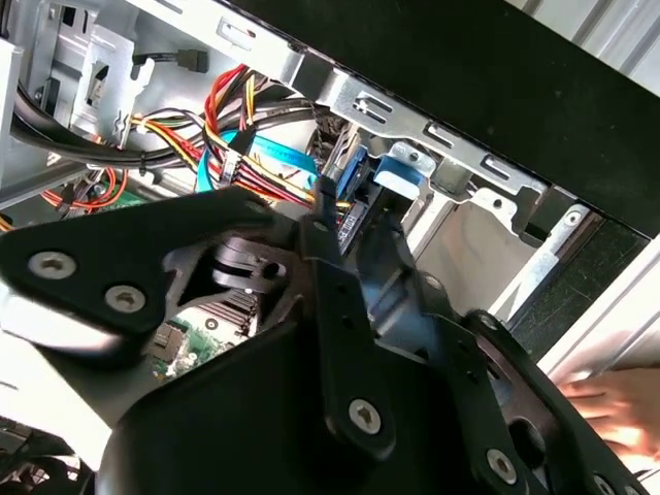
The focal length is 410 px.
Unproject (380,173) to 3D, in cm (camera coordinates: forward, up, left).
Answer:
(14.3, 2.5, -1.8)

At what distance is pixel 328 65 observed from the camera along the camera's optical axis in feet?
0.408

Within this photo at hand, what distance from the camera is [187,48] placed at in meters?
0.276

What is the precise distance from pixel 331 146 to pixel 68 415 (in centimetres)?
22.4

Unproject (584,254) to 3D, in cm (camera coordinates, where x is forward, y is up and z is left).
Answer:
(14.0, -0.3, -8.9)

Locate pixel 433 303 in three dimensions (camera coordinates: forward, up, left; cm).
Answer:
(11.4, -1.6, -2.9)

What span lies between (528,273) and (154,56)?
0.864 feet

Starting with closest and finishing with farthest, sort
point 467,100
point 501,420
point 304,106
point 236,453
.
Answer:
1. point 236,453
2. point 501,420
3. point 467,100
4. point 304,106

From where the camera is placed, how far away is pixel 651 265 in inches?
12.96

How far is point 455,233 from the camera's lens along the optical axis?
0.912ft

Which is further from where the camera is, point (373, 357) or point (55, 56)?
point (55, 56)

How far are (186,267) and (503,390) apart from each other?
8.6 centimetres

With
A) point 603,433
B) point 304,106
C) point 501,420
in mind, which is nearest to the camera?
point 501,420

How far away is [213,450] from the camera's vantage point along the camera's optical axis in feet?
0.187

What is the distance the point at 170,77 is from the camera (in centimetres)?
28.4

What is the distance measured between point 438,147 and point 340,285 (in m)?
0.066

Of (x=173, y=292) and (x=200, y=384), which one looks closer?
(x=200, y=384)

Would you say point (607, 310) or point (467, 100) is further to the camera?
point (607, 310)

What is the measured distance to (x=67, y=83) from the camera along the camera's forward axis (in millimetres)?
279

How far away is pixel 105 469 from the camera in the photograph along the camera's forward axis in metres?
0.052

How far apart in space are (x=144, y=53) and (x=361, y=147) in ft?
0.674

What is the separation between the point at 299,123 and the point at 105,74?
0.404 feet

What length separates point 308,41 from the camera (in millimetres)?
117
